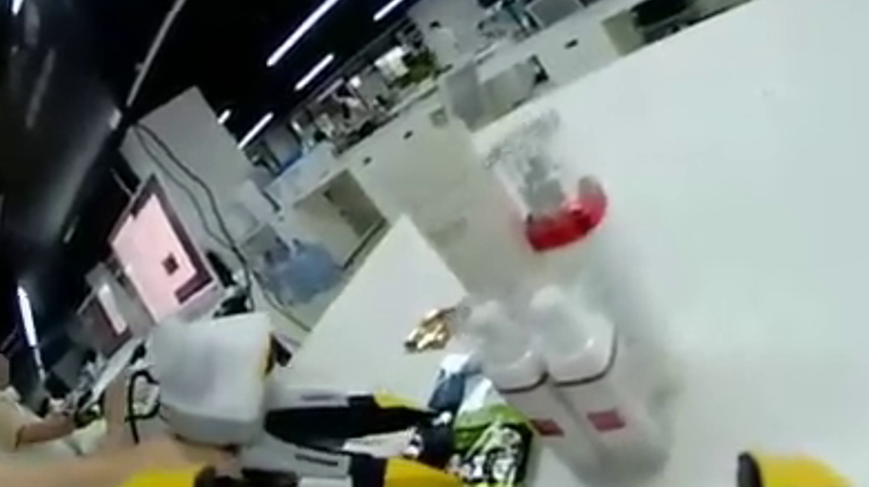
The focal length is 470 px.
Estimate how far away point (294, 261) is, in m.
3.503
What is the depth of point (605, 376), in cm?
18.2
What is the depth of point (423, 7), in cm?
474.8
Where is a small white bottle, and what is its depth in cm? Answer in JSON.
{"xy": [596, 376], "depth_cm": 18.2}
